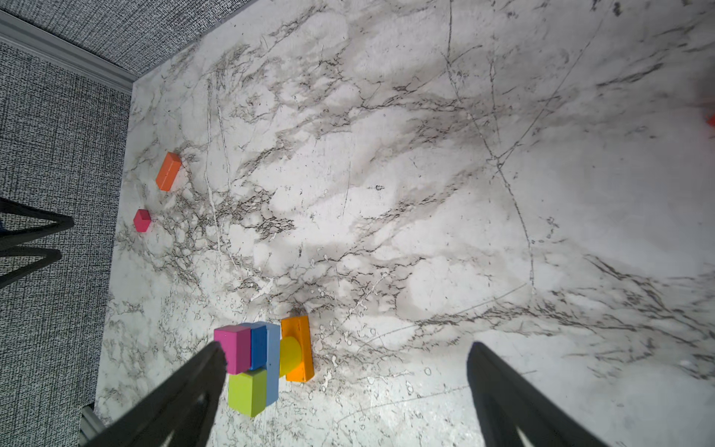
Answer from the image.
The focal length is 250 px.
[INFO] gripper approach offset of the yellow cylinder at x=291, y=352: 10.1 centimetres
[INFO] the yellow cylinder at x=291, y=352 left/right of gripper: left
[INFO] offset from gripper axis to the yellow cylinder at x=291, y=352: left 5.3 centimetres and down 13.6 centimetres
